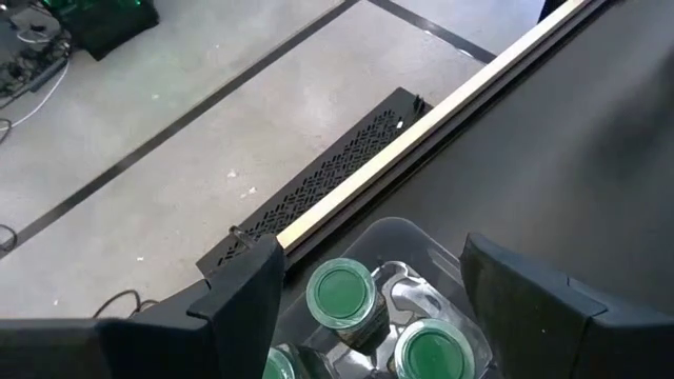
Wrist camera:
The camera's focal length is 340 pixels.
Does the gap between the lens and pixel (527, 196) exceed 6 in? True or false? true
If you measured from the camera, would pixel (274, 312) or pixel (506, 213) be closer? Going with pixel (274, 312).
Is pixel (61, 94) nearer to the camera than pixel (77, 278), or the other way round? Pixel (77, 278) sits closer.
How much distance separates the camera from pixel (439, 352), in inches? 7.4 in or so.
